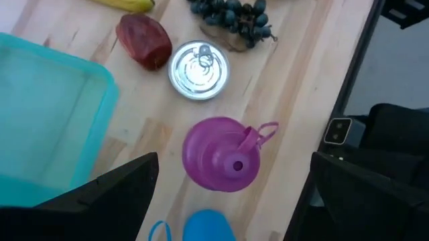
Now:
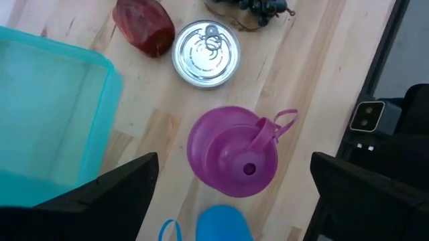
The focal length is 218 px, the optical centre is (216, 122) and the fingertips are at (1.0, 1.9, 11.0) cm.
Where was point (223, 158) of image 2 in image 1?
[216, 157]
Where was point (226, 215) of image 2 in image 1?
[212, 219]
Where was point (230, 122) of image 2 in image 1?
[222, 129]
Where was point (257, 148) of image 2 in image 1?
[244, 150]
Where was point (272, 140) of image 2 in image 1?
[256, 145]
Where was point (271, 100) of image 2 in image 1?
[256, 113]
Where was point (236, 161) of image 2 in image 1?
[226, 159]
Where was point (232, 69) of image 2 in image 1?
[221, 85]
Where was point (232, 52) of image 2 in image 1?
[223, 70]
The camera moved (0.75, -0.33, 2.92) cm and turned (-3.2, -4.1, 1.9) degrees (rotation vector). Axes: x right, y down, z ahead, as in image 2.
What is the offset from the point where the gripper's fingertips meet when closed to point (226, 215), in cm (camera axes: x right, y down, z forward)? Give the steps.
Match in image 1: (212, 219)
Lens distortion: small, but the parallax is too slight for a reliable depth
Depth ≈ 28.5 cm
Right of the camera ≈ 1.4 cm
Down from the camera ≈ 12.4 cm
From the fingertips = (right, down, depth) − fingertips = (1.4, 12.4, 28.5) − (1.0, 1.9, 11.0) = (0.4, 10.5, 17.5) cm
Would the fingertips close on that exact spot? no
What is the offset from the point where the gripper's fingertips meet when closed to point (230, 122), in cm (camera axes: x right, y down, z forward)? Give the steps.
Match in image 1: (222, 129)
Lens distortion: small
Corrected for the turn = (222, 129) rotated by (3.2, 4.1, -1.9) degrees = (238, 116)
Parallax in x = 238 − 230 = 8 px, too small to triangulate
Depth ≈ 14.2 cm
Right of the camera = (x − centre x) × depth ÷ focal length = (230 − 216) × 14.2 ÷ 218 = 0.9 cm
Down from the camera = (y − centre y) × depth ÷ focal length = (122 − 122) × 14.2 ÷ 218 = 0.0 cm
From the fingertips = (right, down, depth) − fingertips = (0.9, 0.0, 14.2) − (1.0, 1.9, 11.0) = (-0.1, -1.9, 3.2) cm
Would the fingertips close on that exact spot? no
